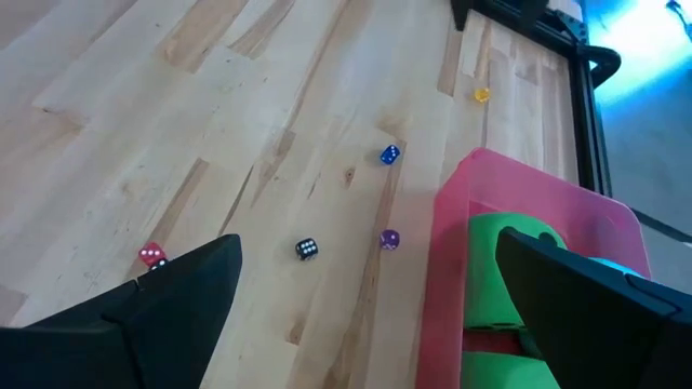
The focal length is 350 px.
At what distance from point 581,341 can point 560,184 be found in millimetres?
291

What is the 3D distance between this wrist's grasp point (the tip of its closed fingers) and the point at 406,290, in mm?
206

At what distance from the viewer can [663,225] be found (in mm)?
1878

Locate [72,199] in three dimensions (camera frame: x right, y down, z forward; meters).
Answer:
(-0.195, 0.004, 0.252)

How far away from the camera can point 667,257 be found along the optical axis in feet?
5.702

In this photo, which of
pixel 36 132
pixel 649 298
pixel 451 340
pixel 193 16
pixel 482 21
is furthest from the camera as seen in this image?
pixel 482 21

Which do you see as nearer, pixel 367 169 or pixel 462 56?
pixel 367 169

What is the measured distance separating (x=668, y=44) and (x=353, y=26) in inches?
153.78

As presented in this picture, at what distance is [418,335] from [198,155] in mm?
236

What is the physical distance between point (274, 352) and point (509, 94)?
0.425 metres

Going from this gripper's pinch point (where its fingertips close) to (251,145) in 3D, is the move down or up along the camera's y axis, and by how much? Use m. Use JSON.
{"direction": "up", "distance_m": 0.062}

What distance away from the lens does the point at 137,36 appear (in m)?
0.330

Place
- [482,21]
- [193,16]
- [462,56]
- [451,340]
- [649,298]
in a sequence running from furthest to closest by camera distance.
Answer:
[482,21], [462,56], [193,16], [451,340], [649,298]

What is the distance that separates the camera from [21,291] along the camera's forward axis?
22.1cm

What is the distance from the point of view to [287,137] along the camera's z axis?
1.086 feet

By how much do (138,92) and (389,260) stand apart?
263 mm

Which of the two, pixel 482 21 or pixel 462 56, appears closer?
pixel 462 56

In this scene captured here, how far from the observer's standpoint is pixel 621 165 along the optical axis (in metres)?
1.996

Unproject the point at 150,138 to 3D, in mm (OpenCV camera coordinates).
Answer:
(-159, -46, 290)

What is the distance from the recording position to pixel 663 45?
9.681 ft

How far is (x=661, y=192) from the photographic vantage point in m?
2.006

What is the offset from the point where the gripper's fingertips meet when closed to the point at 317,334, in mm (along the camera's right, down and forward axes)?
(-30, 86, 155)

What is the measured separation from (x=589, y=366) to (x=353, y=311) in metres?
0.218

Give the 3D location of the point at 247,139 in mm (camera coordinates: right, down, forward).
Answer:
(-87, -49, 317)

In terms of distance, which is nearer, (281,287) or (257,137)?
(281,287)

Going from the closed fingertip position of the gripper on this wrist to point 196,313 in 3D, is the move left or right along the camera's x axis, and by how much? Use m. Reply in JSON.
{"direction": "left", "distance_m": 0.044}

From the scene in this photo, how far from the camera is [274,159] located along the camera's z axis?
317 millimetres
